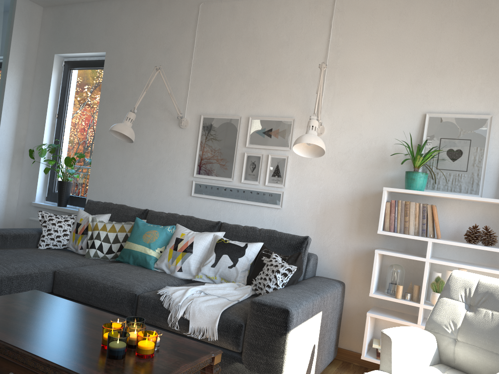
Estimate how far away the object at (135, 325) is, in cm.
178.1
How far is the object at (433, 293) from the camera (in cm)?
271.9
